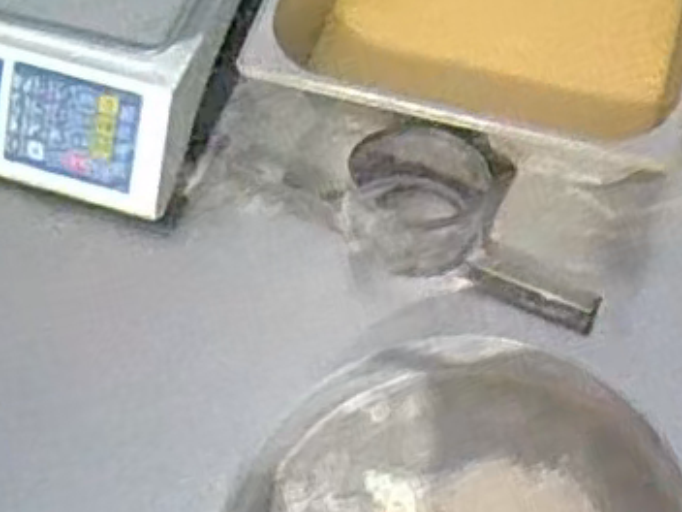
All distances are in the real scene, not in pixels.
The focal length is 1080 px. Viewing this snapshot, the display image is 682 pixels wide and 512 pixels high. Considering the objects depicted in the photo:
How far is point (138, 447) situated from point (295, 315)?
0.15 metres

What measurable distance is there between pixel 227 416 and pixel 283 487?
97mm

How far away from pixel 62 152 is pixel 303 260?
0.647ft

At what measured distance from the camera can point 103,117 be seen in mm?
816

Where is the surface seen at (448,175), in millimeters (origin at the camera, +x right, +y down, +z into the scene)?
(81, -60, 801)

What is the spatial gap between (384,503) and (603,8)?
41.4 cm

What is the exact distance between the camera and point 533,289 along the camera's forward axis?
0.77 metres

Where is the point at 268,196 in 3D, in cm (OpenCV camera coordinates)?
(-5.5, -4.7, 86.0)

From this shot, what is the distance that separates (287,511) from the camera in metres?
0.73

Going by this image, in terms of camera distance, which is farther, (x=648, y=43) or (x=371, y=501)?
(x=648, y=43)

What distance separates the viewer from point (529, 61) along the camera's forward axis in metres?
0.86

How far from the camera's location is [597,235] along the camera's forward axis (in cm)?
82.1

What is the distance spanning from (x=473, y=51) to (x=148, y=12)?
256 mm

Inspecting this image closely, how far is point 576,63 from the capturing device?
855 millimetres

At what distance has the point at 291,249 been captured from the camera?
85.1 cm

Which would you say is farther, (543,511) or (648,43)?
(648,43)

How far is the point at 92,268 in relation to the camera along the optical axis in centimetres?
86.4

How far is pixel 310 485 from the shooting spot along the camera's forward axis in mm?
740

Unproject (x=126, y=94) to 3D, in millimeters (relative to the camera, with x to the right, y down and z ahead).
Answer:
(-154, -119, 805)

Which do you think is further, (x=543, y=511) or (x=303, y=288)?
(x=303, y=288)

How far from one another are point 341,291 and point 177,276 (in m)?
0.13
